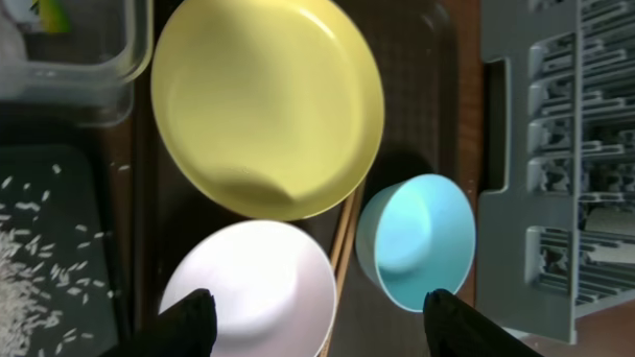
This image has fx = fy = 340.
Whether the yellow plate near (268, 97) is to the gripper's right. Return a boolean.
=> false
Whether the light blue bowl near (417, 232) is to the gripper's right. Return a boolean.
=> true
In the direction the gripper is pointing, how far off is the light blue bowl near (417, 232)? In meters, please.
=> 0.225m.
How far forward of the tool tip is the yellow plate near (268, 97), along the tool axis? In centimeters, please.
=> Roughly 20.5cm ahead of the tips.
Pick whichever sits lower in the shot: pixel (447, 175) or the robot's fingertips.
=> In the shot, the robot's fingertips appear lower than pixel (447, 175).
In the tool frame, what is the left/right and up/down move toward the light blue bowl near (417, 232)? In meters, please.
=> It's 0.102m to the right and 0.124m down.
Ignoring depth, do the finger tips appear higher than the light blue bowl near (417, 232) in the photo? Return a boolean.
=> False.
